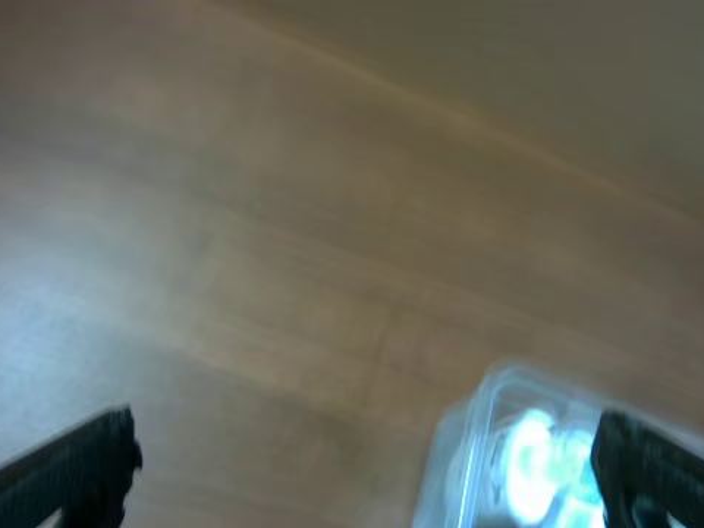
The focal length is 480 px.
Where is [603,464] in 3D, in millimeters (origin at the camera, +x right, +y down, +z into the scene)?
(49, 39, 90)

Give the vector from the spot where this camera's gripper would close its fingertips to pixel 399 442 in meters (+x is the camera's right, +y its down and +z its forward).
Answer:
(0.034, 0.100, 0.261)

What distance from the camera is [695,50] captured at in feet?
1.37

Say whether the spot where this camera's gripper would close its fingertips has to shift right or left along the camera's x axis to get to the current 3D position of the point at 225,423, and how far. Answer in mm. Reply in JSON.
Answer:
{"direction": "left", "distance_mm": 91}

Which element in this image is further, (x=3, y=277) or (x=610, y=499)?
(x=3, y=277)

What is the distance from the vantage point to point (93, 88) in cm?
42.7

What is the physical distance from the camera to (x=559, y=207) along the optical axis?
500 millimetres

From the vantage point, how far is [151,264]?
0.37m

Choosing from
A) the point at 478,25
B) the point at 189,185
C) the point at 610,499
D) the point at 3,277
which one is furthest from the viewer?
the point at 478,25

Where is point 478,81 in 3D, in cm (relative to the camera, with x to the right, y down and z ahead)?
(13.9, -19.9, 51.3)

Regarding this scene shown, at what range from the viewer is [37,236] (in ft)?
1.18

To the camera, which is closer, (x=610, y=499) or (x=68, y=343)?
(x=610, y=499)

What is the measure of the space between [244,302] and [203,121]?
0.596 feet

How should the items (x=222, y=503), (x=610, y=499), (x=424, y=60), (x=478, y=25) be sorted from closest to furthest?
(x=610, y=499) < (x=222, y=503) < (x=478, y=25) < (x=424, y=60)

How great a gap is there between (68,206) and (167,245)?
0.08 meters

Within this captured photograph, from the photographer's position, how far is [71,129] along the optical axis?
0.40 m

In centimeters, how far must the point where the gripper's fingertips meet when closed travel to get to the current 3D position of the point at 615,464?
4.7

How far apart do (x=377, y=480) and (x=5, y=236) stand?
1.063 feet

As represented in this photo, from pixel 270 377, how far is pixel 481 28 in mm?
382

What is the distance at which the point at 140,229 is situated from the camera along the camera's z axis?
0.38 metres

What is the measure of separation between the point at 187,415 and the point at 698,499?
1.049ft

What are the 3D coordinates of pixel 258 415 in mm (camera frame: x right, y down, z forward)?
(-66, 108, 341)

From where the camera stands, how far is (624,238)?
0.50m

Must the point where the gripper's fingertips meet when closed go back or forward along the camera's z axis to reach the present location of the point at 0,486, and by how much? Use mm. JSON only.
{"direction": "back", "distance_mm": 30}

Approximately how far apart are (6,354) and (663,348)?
1.809 ft

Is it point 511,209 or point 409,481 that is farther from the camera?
point 511,209

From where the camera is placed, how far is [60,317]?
339 millimetres
